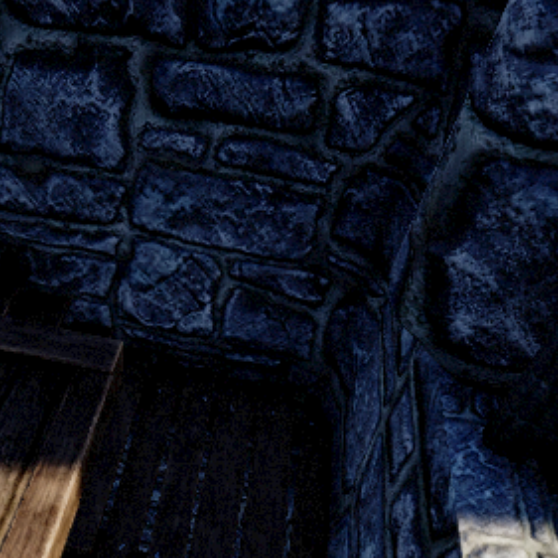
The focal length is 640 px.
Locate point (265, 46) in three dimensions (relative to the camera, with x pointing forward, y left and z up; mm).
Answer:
(3635, 114, 1219)

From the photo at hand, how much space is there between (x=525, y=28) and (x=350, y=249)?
2.27m

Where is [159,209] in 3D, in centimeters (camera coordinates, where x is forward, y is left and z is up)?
(425, 81, 45)

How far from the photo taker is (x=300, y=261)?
4.44 meters

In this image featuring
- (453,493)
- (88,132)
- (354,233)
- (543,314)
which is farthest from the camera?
(354,233)

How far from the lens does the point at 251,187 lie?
4.13 meters

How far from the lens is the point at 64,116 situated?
389 centimetres

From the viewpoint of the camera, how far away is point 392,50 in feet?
11.9

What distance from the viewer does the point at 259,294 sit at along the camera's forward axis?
15.2ft

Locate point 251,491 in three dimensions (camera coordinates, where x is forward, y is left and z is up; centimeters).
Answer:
(424, 20, -146)

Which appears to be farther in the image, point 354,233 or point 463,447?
point 354,233

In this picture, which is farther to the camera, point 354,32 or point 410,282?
point 354,32

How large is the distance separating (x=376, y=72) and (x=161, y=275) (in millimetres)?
1901

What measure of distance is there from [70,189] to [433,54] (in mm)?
2277

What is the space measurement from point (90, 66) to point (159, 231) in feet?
3.73

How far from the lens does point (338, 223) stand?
13.9 ft

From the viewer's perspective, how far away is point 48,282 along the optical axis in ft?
15.3

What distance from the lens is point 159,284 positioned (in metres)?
4.62

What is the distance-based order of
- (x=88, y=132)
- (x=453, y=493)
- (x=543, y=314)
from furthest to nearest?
(x=88, y=132), (x=543, y=314), (x=453, y=493)

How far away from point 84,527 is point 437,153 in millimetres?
2951

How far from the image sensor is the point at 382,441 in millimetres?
3458

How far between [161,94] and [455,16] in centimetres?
154

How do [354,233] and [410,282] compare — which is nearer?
[410,282]
